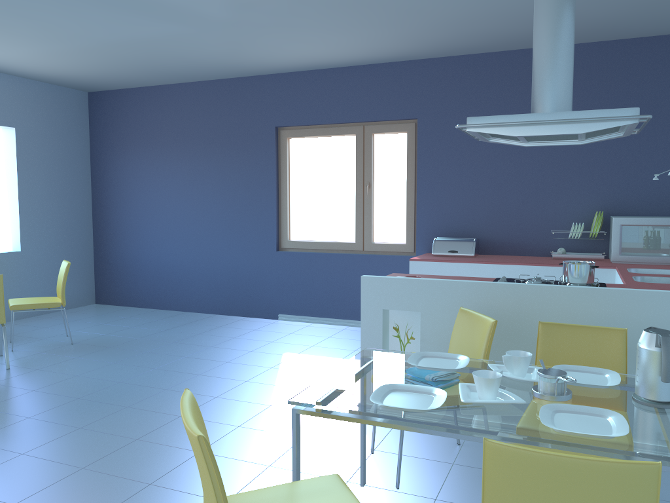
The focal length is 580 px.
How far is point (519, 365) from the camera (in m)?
2.030
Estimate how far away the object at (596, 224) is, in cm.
465.1
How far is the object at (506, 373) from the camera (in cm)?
205.9
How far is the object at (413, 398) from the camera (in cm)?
180.7
